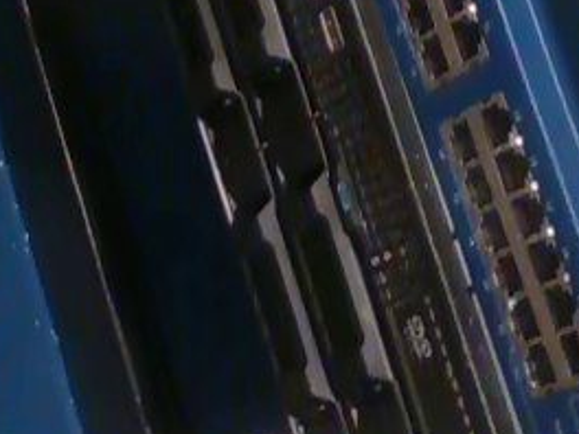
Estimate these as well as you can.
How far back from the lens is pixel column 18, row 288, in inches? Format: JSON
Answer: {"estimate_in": 22.2}
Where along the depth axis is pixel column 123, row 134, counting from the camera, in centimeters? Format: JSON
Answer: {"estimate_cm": 58.3}
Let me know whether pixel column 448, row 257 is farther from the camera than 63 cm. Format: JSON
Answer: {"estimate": false}
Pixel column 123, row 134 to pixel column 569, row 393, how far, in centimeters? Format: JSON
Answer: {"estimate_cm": 26.4}
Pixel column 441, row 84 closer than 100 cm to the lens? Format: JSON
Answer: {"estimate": true}
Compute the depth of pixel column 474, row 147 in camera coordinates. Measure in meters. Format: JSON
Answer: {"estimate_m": 0.403}
